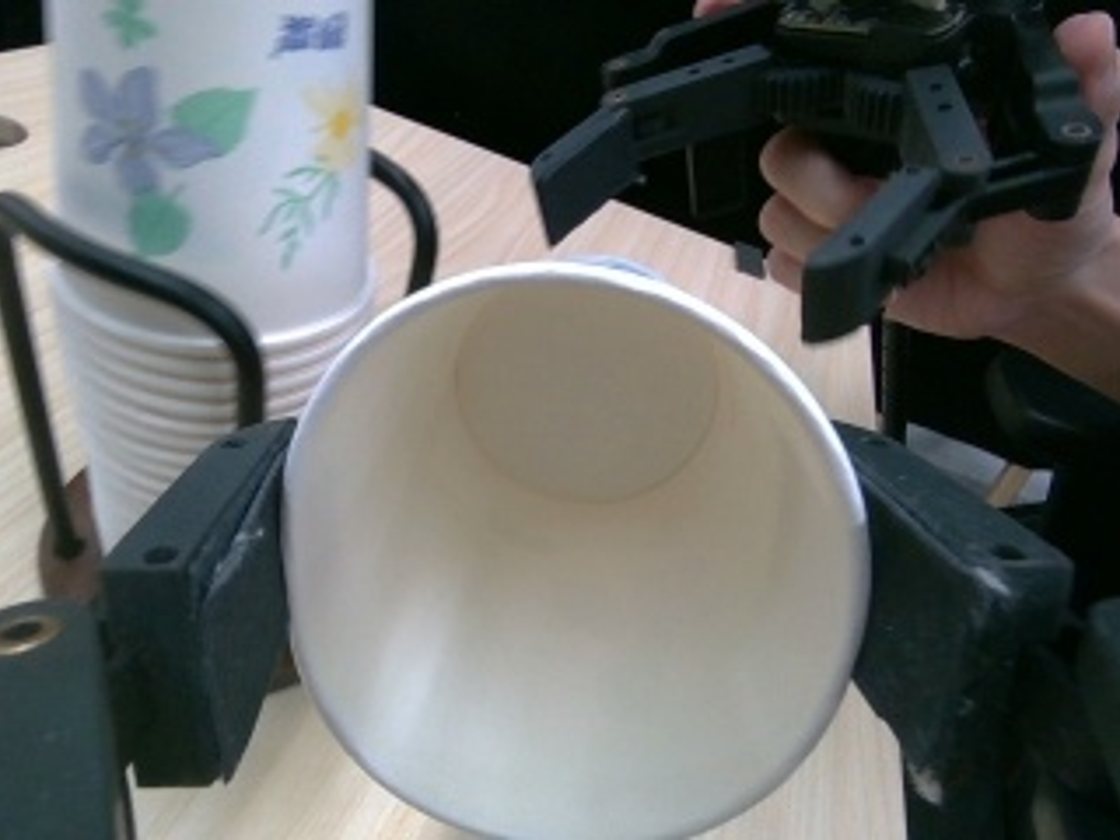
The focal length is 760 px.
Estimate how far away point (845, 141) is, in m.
0.222
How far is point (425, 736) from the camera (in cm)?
9.1
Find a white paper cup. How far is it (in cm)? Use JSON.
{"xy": [579, 554], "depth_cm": 12.8}
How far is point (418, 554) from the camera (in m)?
0.111
